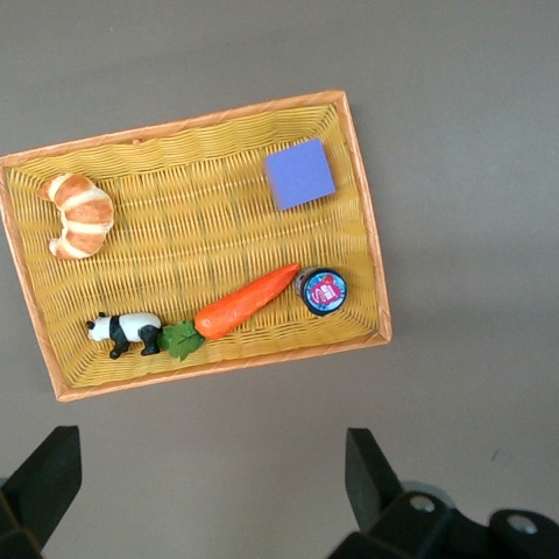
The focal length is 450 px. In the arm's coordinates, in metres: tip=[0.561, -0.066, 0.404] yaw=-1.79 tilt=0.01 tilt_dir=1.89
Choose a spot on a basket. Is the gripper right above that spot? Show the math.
Basket: at (199, 230)
Going straight down, the gripper lands at: (236, 307)
Error right in the picture: about -0.043 m
Error up in the picture: about 0.093 m
Picture right, in the arm's axes = (cos(yaw), sin(yaw)) = (cos(-1.79), sin(-1.79)) = (-0.217, -0.976)
Picture up, in the arm's axes = (-sin(yaw), cos(yaw)) = (0.976, -0.217)
Move = error right * picture right + error up * picture up = -0.043 * (-0.217, -0.976) + 0.093 * (0.976, -0.217) = (0.100, 0.022) m
Goal = tip + move = (0.561, -0.066) + (0.100, 0.022) = (0.661, -0.044) m
Length of the move = sqrt(0.100^2 + 0.022^2) = 0.102 m
Lined up (within 0.02 m)? 0.102 >= 0.02, so no
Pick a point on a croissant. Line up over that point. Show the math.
Croissant: at (86, 206)
Going straight down, the gripper lands at: (236, 307)
Error right in the picture: about -0.164 m
Error up in the picture: about 0.120 m
Picture right, in the arm's axes = (cos(yaw), sin(yaw)) = (cos(-1.79), sin(-1.79)) = (-0.217, -0.976)
Picture up, in the arm's axes = (-sin(yaw), cos(yaw)) = (0.976, -0.217)
Move = error right * picture right + error up * picture up = -0.164 * (-0.217, -0.976) + 0.120 * (0.976, -0.217) = (0.153, 0.134) m
Goal = tip + move = (0.561, -0.066) + (0.153, 0.134) = (0.714, 0.068) m
Length of the move = sqrt(0.153^2 + 0.134^2) = 0.203 m
Lined up to begin with (within 0.02 m)? 0.203 >= 0.02, so no
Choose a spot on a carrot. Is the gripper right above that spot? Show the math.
Carrot: at (220, 317)
Going straight down, the gripper lands at: (236, 307)
Error right in the picture: about -0.018 m
Error up in the picture: about -0.010 m
Picture right, in the arm's axes = (cos(yaw), sin(yaw)) = (cos(-1.79), sin(-1.79)) = (-0.217, -0.976)
Picture up, in the arm's axes = (-sin(yaw), cos(yaw)) = (0.976, -0.217)
Move = error right * picture right + error up * picture up = -0.018 * (-0.217, -0.976) + (-0.010) * (0.976, -0.217) = (-0.006, 0.020) m
Goal = tip + move = (0.561, -0.066) + (-0.006, 0.020) = (0.555, -0.046) m
Length of the move = sqrt((-0.006)^2 + 0.020^2) = 0.021 m
Lined up (within 0.02 m)? 0.021 >= 0.02, so no
